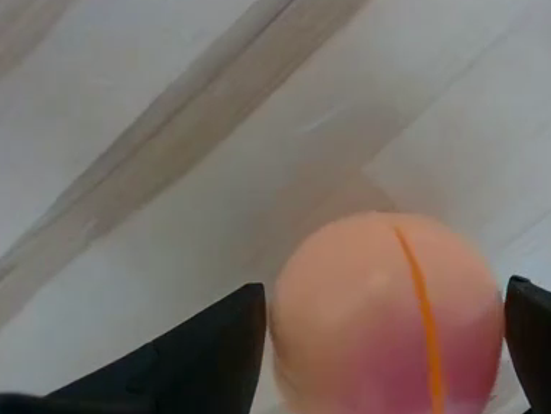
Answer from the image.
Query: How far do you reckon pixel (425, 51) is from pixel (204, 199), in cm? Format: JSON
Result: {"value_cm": 6.1}
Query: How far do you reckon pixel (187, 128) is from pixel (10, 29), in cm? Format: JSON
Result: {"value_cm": 3.9}
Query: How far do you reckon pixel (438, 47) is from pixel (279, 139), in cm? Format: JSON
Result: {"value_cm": 4.2}
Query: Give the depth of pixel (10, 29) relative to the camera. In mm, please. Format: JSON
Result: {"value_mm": 103}
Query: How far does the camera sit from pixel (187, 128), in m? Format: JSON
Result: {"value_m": 0.110}
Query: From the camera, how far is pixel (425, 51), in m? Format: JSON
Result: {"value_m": 0.102}
